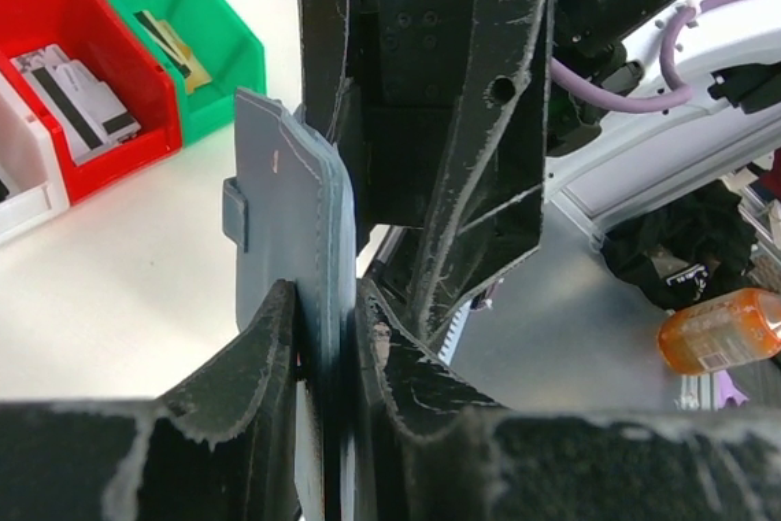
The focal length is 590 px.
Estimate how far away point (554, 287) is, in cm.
81.0
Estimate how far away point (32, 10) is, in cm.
50.4
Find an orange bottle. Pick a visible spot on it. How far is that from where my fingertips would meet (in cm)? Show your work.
Where the fingertips would meet: pixel (326, 287), depth ≈ 14.9 cm
Orange bottle: pixel (729, 331), depth ≈ 79.9 cm
Forward = object depth - fingertip depth = 79.9 - 14.9 = 65.0 cm
Right of the fingertips ≈ 54.0 cm
Down from the fingertips ≈ 14.2 cm
Total distance = √(forward² + right² + down²) = √(65.0² + 54.0² + 14.2²) = 85.7 cm
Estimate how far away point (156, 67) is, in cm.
50.5
